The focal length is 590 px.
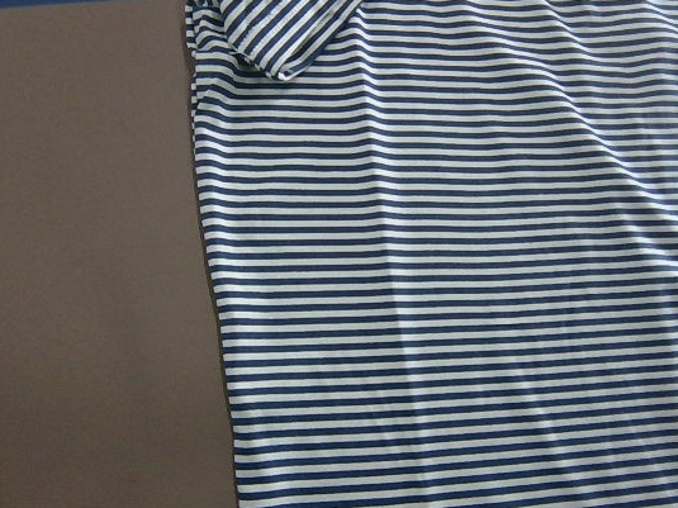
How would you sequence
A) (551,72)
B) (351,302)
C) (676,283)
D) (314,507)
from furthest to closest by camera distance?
1. (551,72)
2. (676,283)
3. (351,302)
4. (314,507)

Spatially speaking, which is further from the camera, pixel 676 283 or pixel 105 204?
pixel 676 283

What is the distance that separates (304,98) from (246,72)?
3.1cm

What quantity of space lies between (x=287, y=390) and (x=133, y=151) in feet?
0.430

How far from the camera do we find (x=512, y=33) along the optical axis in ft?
1.040

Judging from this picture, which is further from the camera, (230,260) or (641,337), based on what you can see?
(641,337)

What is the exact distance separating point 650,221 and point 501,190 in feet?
0.265

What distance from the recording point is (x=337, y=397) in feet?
0.865

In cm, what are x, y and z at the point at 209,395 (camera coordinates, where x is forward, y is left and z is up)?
(25.7, 5.6, -6.2)

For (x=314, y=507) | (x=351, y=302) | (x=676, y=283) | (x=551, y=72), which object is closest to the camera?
(x=314, y=507)

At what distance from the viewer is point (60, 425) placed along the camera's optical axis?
0.806 feet

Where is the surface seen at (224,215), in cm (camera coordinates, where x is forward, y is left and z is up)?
(27.4, 5.3, 1.8)

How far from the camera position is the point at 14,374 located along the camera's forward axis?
24.8 centimetres

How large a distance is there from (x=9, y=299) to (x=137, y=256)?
0.055 meters

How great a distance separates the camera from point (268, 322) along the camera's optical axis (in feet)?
0.875

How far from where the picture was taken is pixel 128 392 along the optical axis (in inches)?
9.94

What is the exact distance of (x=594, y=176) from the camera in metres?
0.302

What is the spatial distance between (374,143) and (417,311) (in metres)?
0.085

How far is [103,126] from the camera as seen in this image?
0.277 meters

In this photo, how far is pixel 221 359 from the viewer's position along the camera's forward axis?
0.262 meters

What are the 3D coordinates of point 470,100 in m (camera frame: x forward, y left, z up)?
(0.304, -0.068, 0.079)

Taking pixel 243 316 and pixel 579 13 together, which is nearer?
pixel 243 316

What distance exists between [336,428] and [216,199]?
0.386ft
